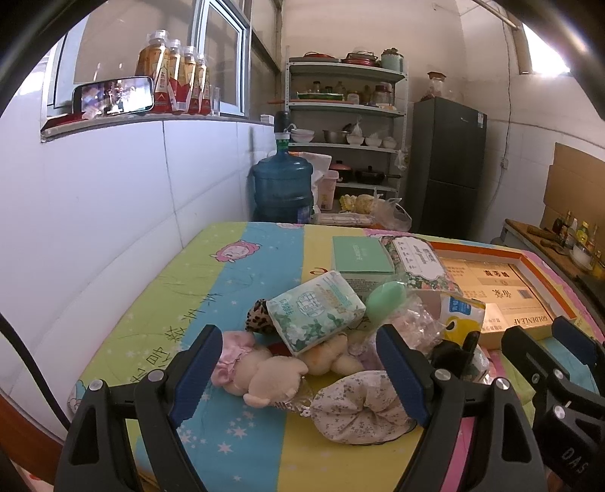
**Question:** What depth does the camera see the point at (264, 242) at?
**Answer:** Approx. 43.4 cm

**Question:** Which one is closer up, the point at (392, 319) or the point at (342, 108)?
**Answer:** The point at (392, 319)

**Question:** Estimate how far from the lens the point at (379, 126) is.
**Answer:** Approx. 178.2 cm

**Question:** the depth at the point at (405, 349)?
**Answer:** Approx. 8.7 cm

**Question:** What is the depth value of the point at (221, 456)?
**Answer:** Approx. 12.9 cm

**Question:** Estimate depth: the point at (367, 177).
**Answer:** Approx. 185.8 cm

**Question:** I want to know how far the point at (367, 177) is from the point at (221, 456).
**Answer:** Approx. 205.6 cm

